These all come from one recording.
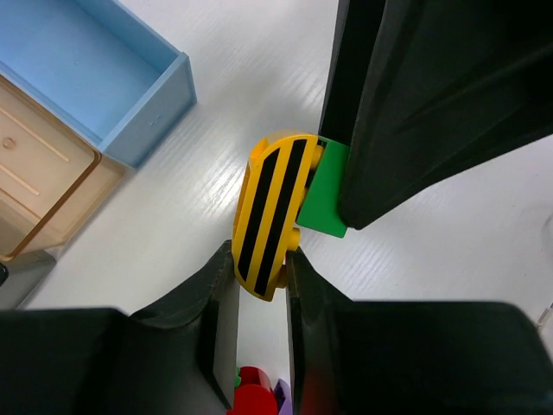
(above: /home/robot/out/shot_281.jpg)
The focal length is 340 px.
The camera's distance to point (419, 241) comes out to 0.292 m.
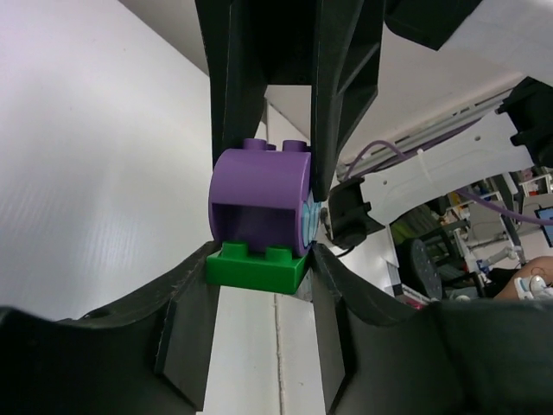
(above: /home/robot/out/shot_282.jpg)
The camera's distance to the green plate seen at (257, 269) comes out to 0.112 m.
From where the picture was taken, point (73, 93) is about 0.354 m away.
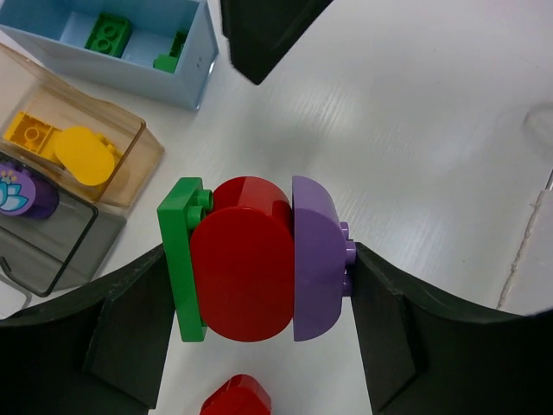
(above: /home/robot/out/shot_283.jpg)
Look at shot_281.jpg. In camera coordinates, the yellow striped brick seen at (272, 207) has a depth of 0.117 m.
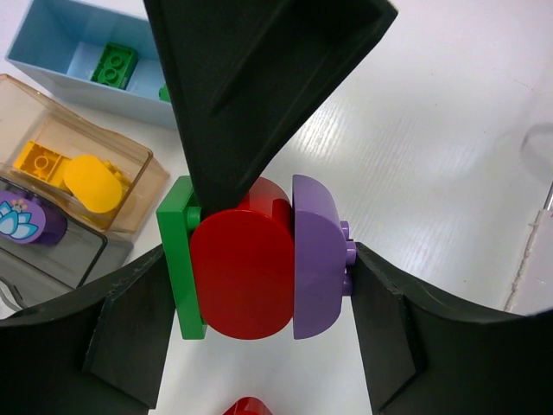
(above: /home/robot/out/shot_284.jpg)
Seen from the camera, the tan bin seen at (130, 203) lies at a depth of 0.296 m.
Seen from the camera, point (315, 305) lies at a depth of 0.128 m.
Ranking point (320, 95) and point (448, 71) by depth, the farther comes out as point (448, 71).
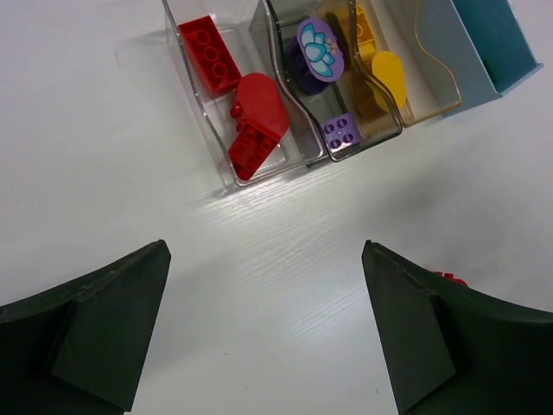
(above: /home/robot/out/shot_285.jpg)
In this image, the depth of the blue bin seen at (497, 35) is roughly 0.377 m.
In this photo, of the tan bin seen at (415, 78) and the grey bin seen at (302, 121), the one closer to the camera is the grey bin.
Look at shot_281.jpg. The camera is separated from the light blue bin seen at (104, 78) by 0.254 m.
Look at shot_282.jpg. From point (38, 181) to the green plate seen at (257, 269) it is 0.277 m.
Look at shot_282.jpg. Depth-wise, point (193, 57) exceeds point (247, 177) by 0.471 m.
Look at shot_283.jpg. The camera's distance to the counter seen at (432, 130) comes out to 0.350 m.
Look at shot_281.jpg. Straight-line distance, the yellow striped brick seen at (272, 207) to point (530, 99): 0.082 m.
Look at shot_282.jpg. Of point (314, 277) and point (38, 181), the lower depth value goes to point (314, 277).
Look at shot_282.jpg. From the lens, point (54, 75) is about 0.344 m away.
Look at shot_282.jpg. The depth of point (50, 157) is 0.310 m.
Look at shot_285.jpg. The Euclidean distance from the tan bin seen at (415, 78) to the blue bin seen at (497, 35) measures 0.096 m.
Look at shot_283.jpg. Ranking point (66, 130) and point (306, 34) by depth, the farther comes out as point (306, 34).
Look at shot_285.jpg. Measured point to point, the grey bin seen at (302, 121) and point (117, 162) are 0.167 m apart.
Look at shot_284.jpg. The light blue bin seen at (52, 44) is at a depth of 0.334 m.
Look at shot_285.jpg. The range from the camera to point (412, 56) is 0.396 m.
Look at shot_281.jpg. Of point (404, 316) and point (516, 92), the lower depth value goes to point (404, 316).
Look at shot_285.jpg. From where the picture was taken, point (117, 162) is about 0.295 m away.
